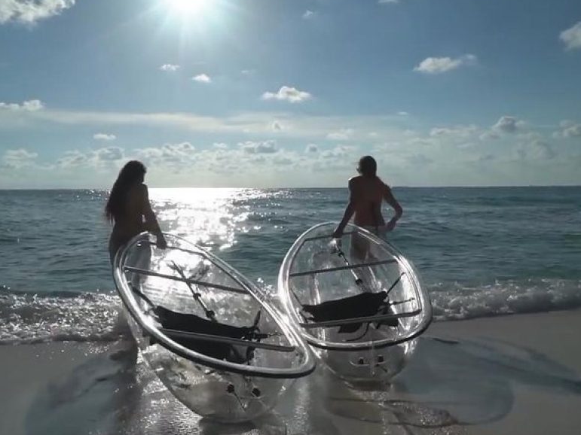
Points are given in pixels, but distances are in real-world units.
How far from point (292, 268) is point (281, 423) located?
83.8 inches

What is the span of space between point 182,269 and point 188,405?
1899 millimetres

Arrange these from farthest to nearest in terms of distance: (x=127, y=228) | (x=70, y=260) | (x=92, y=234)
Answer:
(x=92, y=234)
(x=70, y=260)
(x=127, y=228)

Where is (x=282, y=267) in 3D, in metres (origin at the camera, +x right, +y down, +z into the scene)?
(-0.07, 0.45, 4.80)

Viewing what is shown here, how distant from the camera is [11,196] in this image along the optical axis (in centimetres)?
5102

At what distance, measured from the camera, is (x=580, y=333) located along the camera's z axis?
5.24 m

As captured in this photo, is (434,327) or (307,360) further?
(434,327)

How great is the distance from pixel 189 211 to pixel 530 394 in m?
29.6

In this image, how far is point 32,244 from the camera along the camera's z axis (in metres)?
13.4

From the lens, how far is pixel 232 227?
18943 millimetres

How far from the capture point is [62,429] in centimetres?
322

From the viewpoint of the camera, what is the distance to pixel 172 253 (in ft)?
16.3

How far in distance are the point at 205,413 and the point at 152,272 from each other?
5.04 feet

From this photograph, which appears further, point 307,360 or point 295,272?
point 295,272

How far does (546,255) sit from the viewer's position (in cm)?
1110

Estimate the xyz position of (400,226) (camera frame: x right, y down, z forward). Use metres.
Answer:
(3.70, 0.32, 17.94)

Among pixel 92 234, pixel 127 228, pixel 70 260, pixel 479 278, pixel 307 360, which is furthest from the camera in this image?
pixel 92 234

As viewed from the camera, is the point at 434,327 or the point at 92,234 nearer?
the point at 434,327

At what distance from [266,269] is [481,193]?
43.1m

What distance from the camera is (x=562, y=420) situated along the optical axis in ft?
10.8

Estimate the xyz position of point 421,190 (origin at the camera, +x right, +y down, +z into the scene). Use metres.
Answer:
(17.21, -3.51, 70.02)

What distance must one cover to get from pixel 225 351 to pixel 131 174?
7.31ft

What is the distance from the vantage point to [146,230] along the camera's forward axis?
16.2 ft
